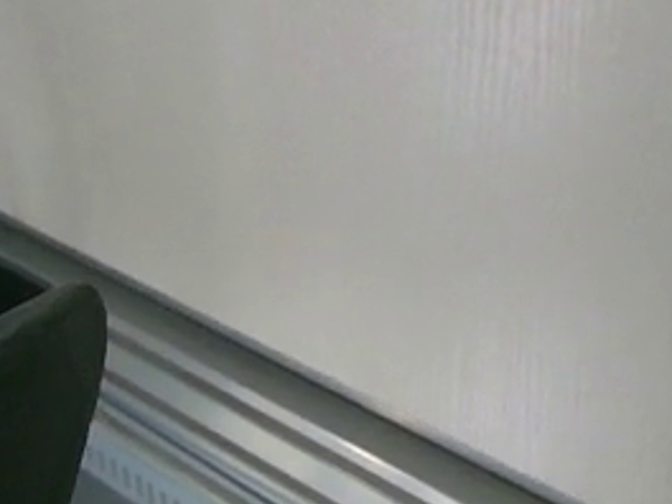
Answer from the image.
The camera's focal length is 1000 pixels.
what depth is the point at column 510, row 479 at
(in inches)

about 15.4 in

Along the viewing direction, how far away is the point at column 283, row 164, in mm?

about 396 mm

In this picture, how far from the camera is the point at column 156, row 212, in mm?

about 470 mm

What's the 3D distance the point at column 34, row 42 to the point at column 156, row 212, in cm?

about 10.2 cm

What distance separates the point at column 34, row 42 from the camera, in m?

about 0.479 m

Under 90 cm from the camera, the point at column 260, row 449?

yes

